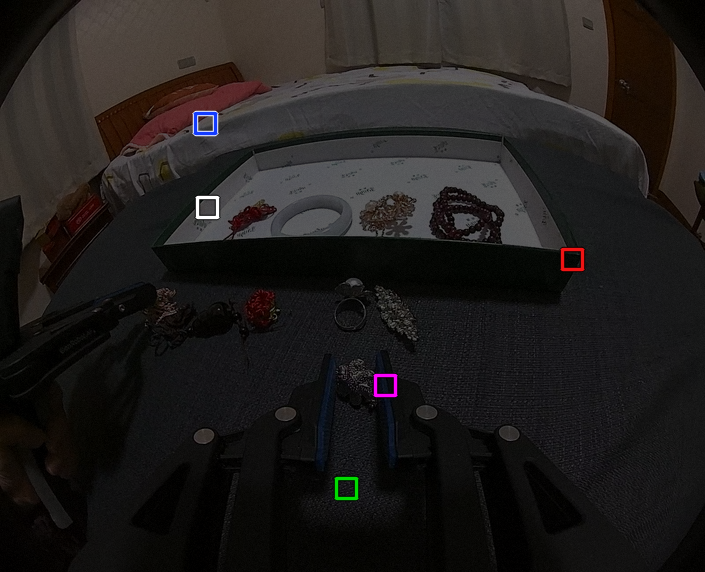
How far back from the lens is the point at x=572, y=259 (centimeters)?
11.5 centimeters
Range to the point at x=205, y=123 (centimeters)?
73.9 centimeters
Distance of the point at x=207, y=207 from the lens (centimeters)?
25.5 centimeters
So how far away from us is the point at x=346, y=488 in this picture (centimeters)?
9.4 centimeters
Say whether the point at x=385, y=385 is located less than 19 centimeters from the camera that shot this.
yes
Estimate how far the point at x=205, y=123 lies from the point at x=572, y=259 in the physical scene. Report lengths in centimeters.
111.9 centimeters
